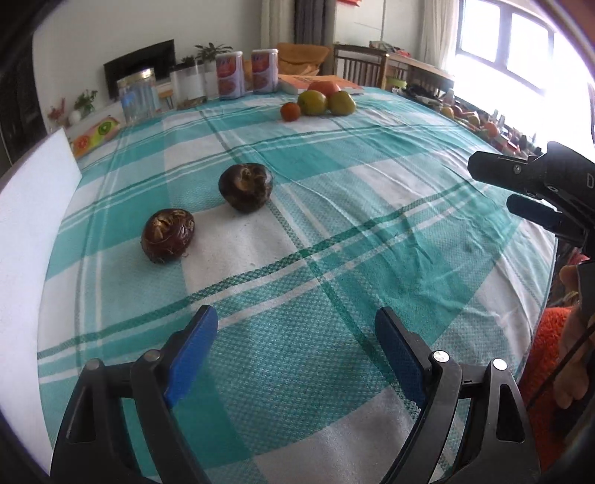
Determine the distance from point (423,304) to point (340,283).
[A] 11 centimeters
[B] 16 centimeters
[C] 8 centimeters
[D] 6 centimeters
[D]
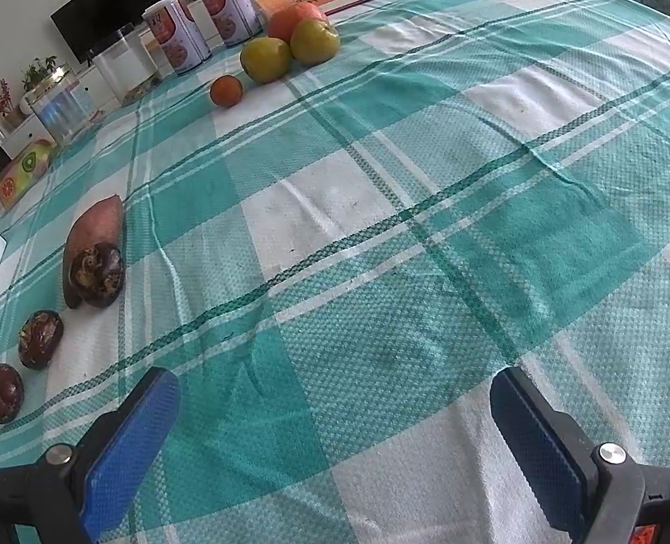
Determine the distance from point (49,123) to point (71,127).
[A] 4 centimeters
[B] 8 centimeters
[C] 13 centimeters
[A]
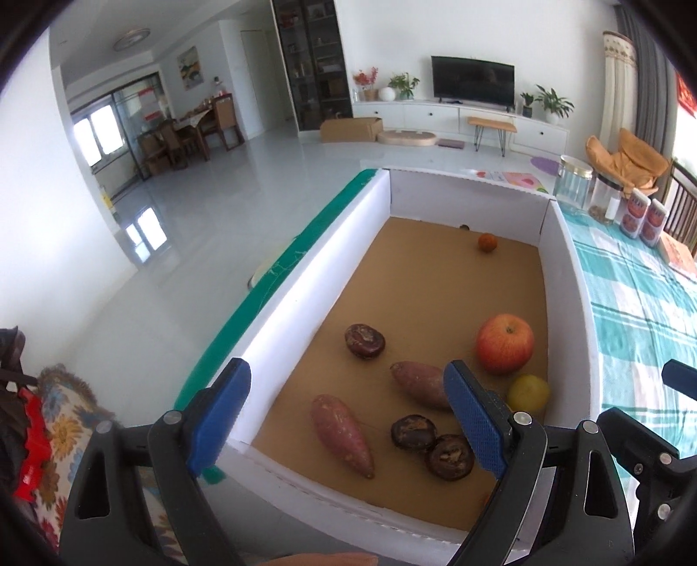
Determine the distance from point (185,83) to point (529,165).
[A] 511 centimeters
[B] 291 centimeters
[A]
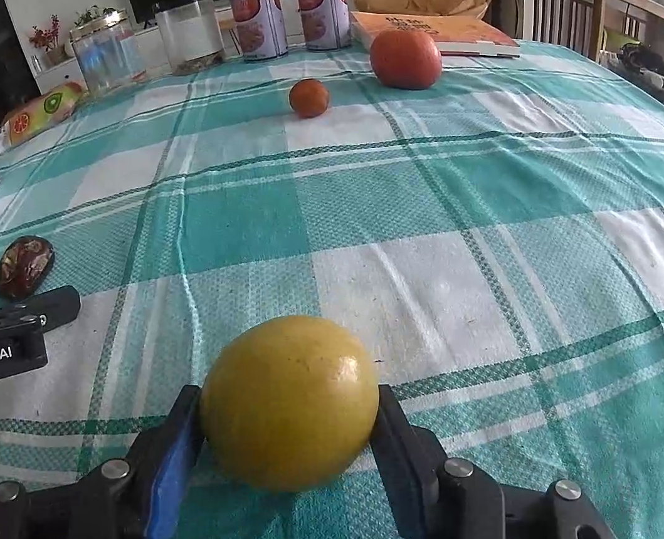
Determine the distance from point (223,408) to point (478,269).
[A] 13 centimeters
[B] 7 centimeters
[A]
